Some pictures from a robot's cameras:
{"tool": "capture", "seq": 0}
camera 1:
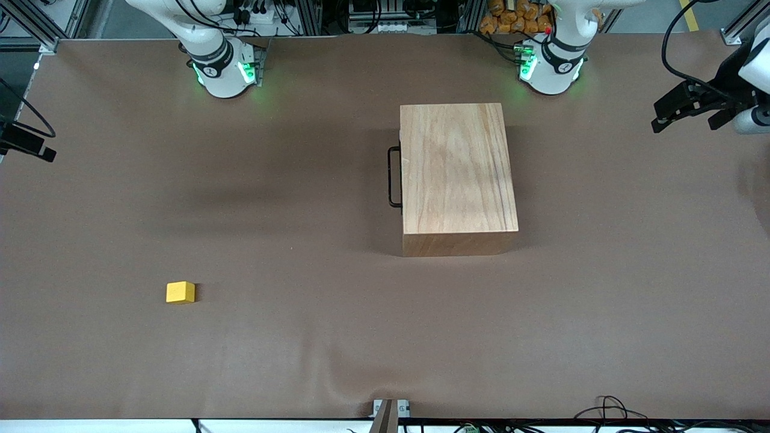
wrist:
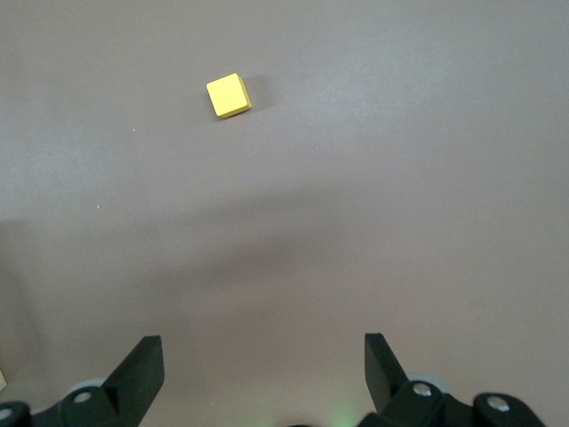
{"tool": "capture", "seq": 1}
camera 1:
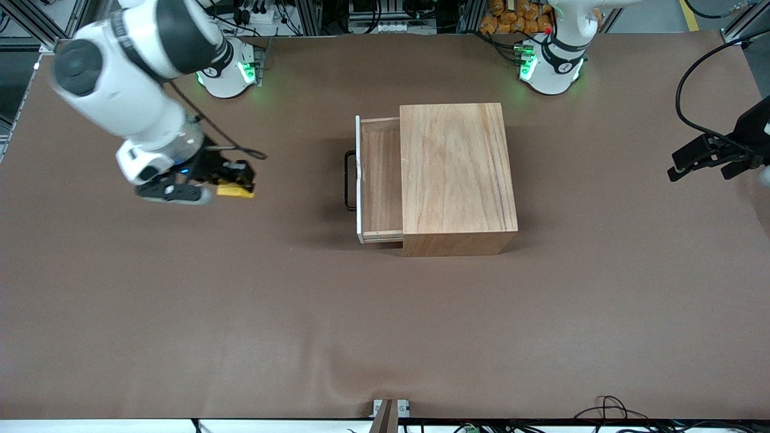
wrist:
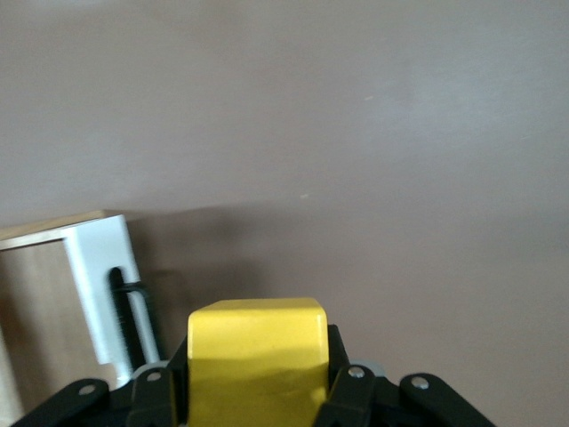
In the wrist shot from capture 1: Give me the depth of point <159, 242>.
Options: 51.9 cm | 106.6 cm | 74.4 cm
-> 51.9 cm
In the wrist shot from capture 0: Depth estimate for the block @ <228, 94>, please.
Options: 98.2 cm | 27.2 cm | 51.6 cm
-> 51.6 cm
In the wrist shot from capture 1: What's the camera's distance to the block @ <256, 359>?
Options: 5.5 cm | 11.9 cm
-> 11.9 cm
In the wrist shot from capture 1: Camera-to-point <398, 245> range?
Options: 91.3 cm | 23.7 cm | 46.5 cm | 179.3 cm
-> 46.5 cm
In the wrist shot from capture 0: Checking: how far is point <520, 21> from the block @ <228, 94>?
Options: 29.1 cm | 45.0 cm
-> 45.0 cm
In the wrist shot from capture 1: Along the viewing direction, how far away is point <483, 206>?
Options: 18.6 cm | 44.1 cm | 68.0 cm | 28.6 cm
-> 44.1 cm
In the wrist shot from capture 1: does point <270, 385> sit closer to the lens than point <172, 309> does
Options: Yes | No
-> Yes
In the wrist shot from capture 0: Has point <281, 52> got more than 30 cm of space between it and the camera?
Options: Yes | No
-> Yes
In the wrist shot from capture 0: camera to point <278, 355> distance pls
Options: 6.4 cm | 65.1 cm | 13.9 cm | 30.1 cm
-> 65.1 cm
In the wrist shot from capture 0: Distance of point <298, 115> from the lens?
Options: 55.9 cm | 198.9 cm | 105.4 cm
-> 55.9 cm
